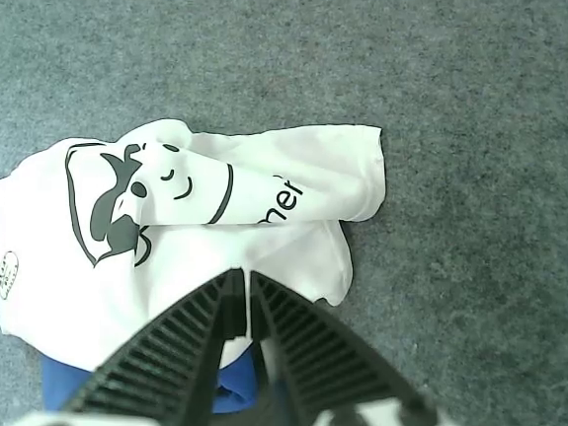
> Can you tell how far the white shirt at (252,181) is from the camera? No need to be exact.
11 inches
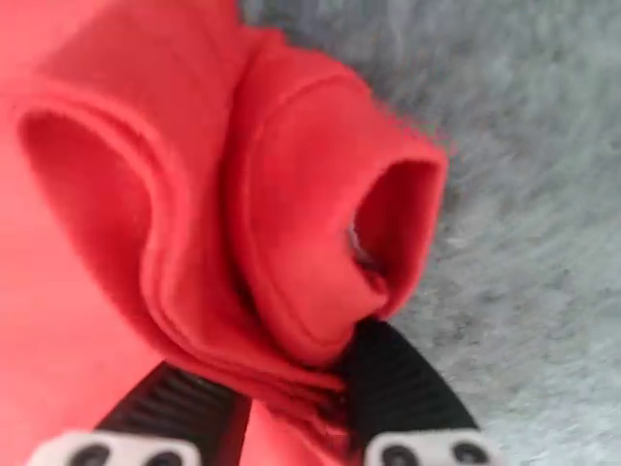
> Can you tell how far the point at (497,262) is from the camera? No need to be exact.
5 inches
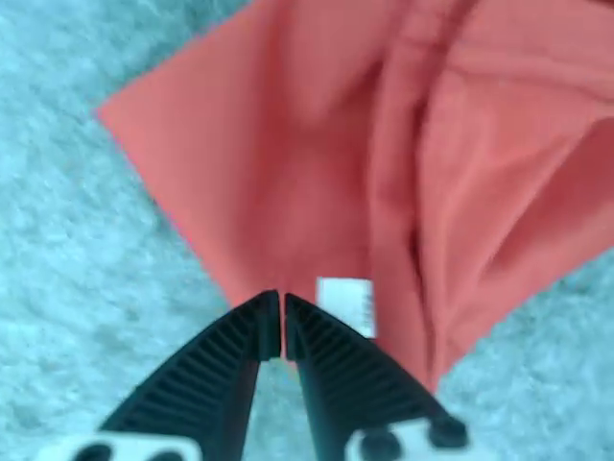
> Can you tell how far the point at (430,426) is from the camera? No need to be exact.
3 inches
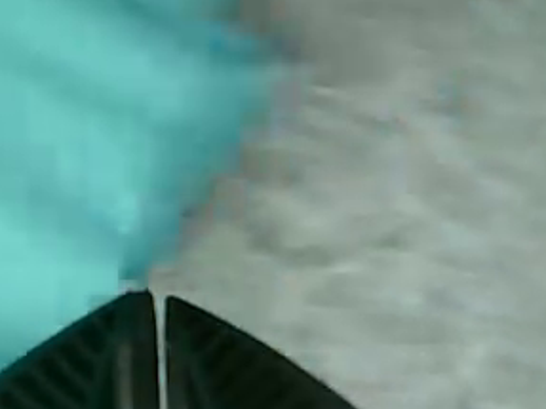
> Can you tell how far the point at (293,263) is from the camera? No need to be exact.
5 inches
